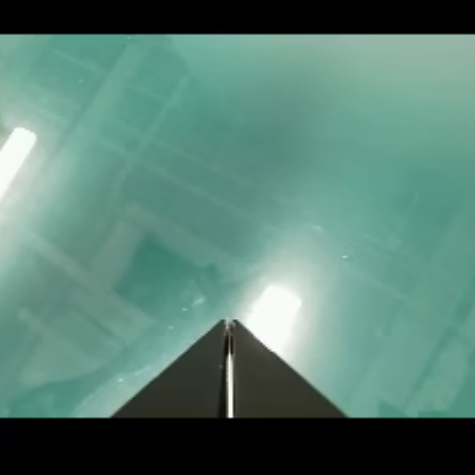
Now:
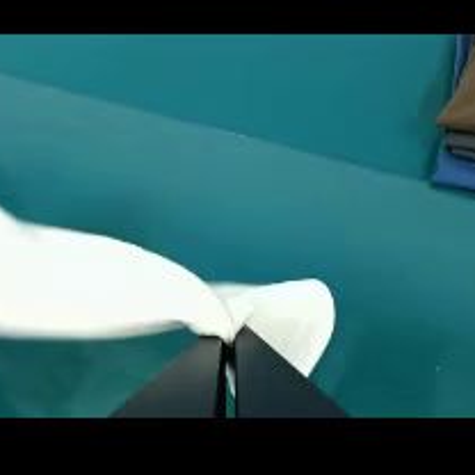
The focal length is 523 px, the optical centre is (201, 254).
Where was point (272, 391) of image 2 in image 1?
on the gripper
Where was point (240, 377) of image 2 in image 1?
on the gripper
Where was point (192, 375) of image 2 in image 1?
on the gripper
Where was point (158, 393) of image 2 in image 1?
on the gripper
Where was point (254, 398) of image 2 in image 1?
on the gripper
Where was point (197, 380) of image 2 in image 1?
on the gripper
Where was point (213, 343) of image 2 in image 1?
on the gripper
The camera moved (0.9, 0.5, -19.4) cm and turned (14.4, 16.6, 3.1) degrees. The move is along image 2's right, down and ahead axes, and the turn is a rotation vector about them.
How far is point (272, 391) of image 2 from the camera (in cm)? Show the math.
In image 1: it moves with the camera, so can't triangulate
Depth by eye ≈ 11.5 cm
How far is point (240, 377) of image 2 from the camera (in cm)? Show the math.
In image 1: it moves with the camera, so can't triangulate
Depth by eye ≈ 12.7 cm
